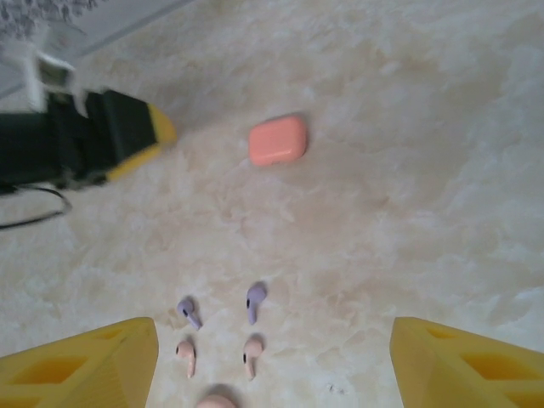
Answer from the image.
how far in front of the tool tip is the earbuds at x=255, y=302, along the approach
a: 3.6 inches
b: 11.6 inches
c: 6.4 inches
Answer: c: 6.4 inches
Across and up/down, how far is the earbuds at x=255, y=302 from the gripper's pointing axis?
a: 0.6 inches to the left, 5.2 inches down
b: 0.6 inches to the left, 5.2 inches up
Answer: a: 0.6 inches to the left, 5.2 inches down
